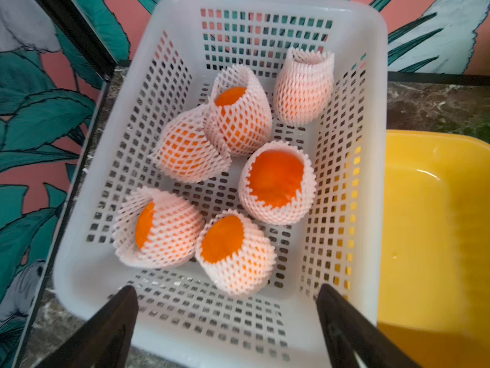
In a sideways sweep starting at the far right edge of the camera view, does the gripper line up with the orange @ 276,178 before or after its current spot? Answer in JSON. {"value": "before"}
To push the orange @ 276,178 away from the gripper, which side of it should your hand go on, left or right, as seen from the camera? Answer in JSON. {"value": "left"}
